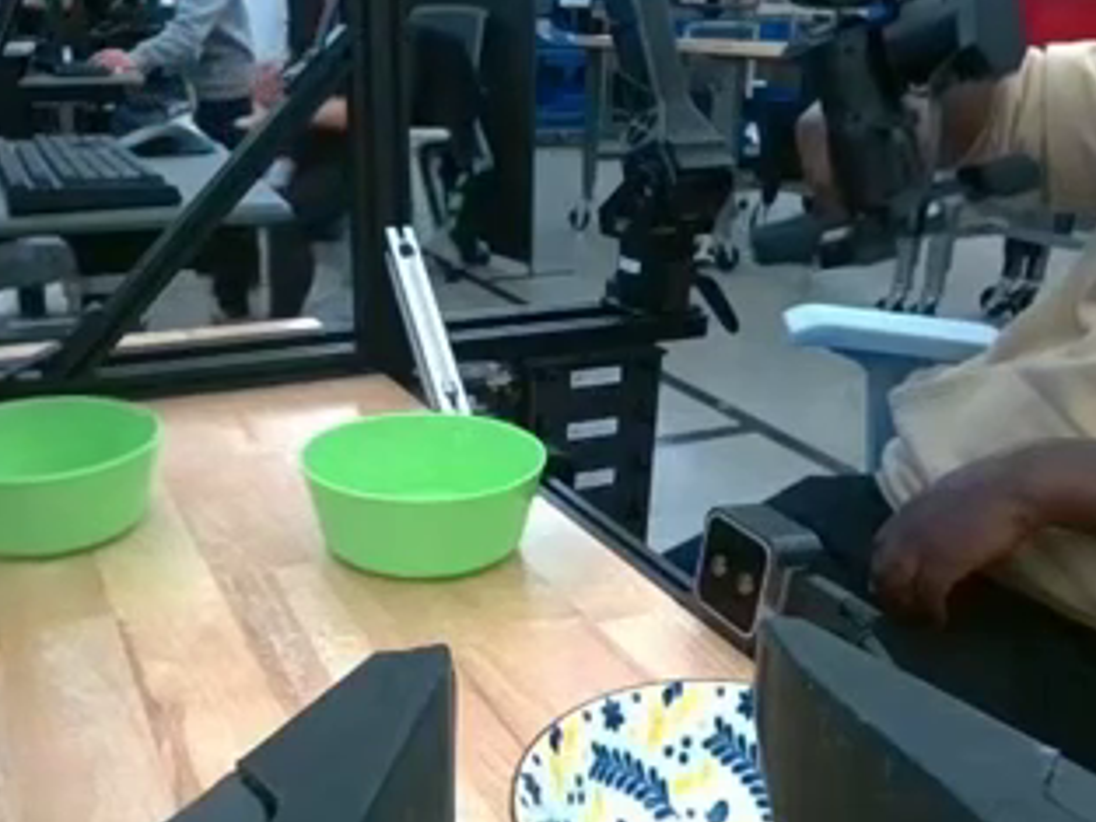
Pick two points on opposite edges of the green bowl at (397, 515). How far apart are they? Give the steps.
Actual span ≈ 10.1 cm
Edges: (313, 496), (533, 496)
Span in pixels = 533 − 313 = 220 px
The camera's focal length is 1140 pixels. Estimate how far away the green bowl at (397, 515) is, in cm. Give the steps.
Distance from the camera = focal length × actual span / span in pixels = 1140 × 10.1 / 220 = 52.3 cm
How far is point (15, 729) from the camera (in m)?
0.41
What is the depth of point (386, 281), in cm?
80.8
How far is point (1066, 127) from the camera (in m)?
0.70
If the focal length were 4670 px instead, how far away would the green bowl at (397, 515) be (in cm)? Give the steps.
Distance from the camera = focal length × actual span / span in pixels = 4670 × 10.1 / 220 = 214.4 cm
